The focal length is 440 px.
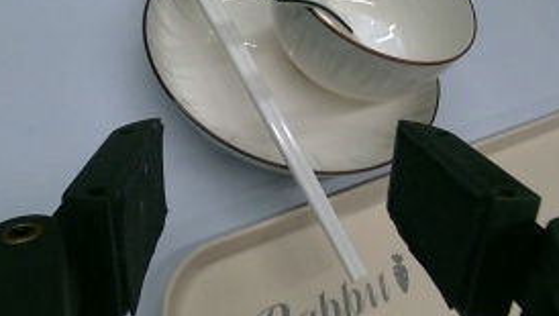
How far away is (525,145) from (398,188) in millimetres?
253

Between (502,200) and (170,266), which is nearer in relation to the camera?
(502,200)

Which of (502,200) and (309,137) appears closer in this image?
(502,200)

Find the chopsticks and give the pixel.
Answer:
[256,82]

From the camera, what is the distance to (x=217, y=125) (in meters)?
0.240

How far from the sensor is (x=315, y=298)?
0.216 meters

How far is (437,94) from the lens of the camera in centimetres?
27.0

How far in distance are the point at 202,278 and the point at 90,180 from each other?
13.7 cm

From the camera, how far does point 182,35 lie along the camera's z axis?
26.6cm

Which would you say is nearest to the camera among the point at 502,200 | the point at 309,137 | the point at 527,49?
the point at 502,200

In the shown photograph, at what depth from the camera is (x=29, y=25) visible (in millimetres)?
252

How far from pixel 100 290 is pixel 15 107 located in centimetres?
18.9

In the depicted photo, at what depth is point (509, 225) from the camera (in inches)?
3.02

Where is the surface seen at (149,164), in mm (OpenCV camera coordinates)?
(-27, 1, 90)

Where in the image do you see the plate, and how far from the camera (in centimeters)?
(198, 62), 26.3 centimeters

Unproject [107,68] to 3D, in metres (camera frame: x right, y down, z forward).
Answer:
(-0.101, -0.053, 0.252)

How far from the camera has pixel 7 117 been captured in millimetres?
218

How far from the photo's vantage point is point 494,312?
82 mm

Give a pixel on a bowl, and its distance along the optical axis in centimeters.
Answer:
(386, 62), 21.5 centimeters

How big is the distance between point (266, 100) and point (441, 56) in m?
0.106
